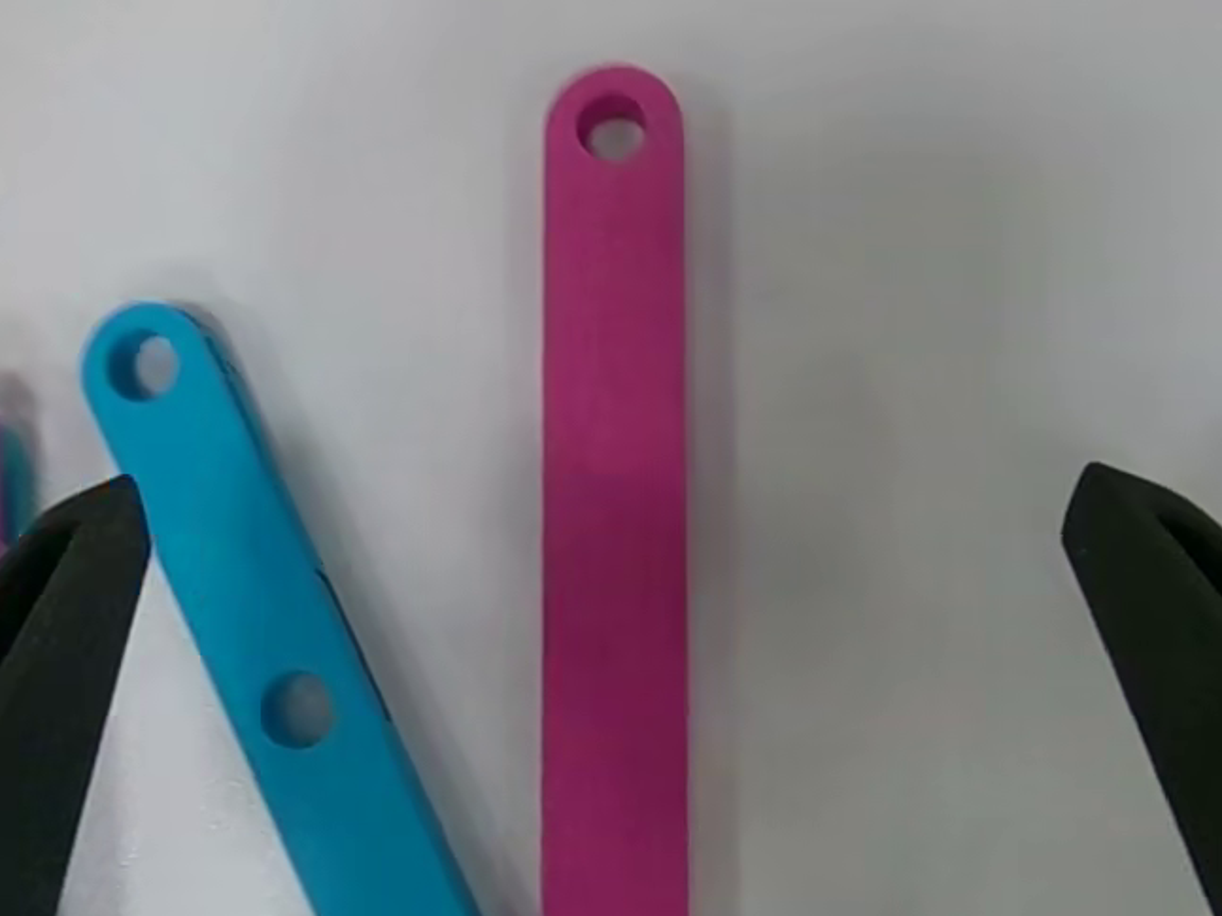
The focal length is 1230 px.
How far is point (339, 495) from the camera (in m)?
0.165
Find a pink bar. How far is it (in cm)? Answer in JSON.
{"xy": [616, 197], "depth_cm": 15.5}
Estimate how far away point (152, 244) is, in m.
0.174
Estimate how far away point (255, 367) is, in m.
0.169
